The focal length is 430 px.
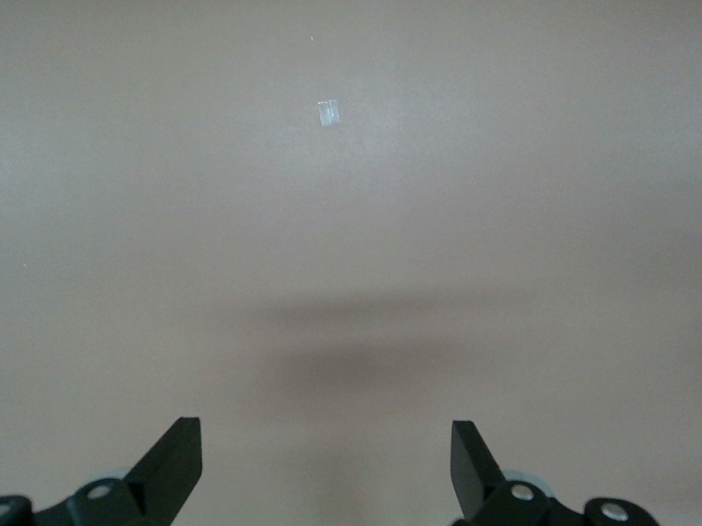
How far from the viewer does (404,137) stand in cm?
54.0

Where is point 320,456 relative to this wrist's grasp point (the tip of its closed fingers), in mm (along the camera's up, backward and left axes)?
(-216, -459, 39)

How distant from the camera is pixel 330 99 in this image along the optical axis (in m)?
0.534

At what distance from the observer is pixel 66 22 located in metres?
0.528

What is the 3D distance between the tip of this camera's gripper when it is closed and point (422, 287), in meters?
0.424

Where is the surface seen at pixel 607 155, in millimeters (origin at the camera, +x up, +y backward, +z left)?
(143, -535, -321)

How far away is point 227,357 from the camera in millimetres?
601

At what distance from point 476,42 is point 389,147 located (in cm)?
16.3

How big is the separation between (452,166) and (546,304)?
0.226 m

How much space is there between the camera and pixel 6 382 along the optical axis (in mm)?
621

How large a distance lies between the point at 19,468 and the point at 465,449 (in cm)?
79.2

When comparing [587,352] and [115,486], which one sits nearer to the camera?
[115,486]

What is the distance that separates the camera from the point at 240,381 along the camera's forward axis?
607 millimetres

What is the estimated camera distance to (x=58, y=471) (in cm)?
64.3

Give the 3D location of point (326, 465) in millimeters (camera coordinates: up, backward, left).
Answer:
(-292, -626, 42)

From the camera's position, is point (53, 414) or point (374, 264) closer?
point (374, 264)

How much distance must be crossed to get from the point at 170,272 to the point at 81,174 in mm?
173

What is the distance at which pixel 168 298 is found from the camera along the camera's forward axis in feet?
1.933

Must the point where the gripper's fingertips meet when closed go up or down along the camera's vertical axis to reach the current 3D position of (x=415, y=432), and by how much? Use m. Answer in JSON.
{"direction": "down", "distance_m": 0.175}

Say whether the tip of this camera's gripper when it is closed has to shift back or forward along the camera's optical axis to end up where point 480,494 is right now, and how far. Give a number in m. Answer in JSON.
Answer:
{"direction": "back", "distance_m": 0.049}

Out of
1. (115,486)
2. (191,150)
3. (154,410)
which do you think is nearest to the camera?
(115,486)

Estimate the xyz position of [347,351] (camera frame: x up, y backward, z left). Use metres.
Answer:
(-0.116, -0.594, 0.010)

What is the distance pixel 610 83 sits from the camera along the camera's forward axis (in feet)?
1.707

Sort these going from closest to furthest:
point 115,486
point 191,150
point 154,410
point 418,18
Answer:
point 115,486
point 418,18
point 191,150
point 154,410

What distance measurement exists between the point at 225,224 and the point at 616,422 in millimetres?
612

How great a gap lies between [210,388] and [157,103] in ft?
1.293

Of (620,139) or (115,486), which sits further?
(620,139)
